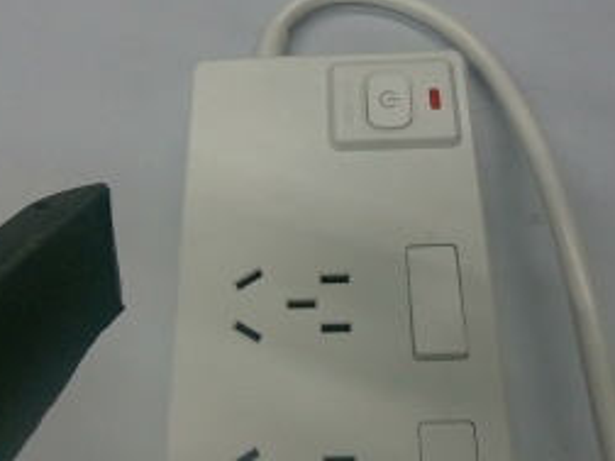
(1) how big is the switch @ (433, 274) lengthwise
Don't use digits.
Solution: Three centimetres.
